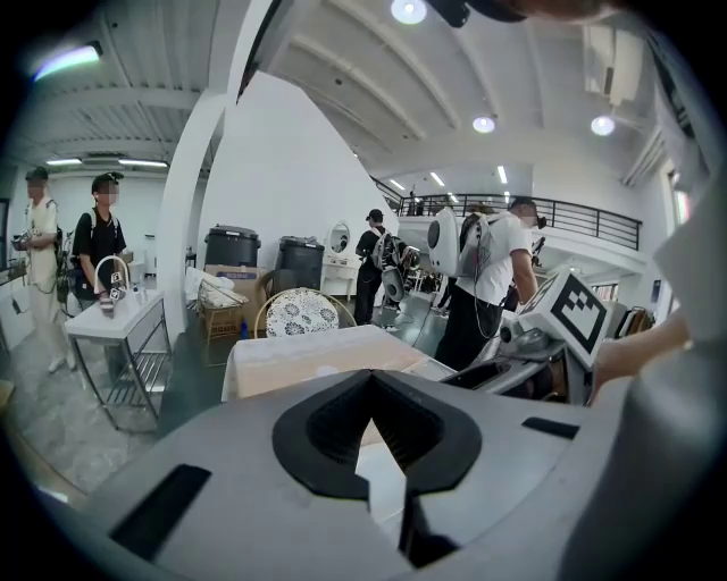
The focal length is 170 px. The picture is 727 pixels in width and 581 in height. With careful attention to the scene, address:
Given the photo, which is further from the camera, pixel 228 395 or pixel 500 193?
pixel 500 193

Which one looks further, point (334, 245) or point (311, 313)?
point (334, 245)

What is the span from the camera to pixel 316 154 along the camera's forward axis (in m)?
2.283

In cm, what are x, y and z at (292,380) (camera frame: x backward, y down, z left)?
(-38.3, 23.1, 18.5)

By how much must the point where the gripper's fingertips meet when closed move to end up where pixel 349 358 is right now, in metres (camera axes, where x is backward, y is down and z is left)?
(-0.427, 0.172, 0.062)

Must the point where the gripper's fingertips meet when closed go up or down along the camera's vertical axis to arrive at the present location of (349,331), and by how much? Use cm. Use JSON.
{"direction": "down", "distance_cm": 12.9}

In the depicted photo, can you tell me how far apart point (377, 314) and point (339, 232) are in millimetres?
1706

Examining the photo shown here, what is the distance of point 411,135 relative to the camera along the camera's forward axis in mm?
4905

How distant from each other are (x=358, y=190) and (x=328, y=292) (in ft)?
6.663

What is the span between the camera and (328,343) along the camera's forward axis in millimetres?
594

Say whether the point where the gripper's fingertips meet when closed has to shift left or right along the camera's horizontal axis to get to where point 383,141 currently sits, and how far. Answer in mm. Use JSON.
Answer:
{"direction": "right", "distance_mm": 676}

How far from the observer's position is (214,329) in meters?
1.300

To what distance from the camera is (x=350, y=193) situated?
291.9cm

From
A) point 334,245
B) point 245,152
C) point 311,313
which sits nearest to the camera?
point 311,313

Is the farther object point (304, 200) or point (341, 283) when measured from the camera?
point (341, 283)

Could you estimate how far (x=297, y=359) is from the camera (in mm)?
468

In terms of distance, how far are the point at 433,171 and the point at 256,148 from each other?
6.476m

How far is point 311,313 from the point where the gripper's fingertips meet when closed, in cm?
83.8

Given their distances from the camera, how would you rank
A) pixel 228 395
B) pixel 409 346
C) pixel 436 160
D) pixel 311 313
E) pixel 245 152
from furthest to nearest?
pixel 436 160 → pixel 245 152 → pixel 311 313 → pixel 409 346 → pixel 228 395

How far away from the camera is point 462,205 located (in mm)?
4936

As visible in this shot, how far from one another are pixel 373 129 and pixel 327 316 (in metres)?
7.229

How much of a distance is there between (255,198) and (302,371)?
247.4cm

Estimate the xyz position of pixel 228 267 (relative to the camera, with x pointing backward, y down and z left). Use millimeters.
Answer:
(-1331, -204, 1262)

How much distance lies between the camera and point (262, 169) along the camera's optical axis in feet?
6.118

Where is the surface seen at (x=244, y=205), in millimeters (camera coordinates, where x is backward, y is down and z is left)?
(-1868, -1111, 1606)

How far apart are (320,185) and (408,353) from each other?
2841mm

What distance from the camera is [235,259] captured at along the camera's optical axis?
4.783 feet
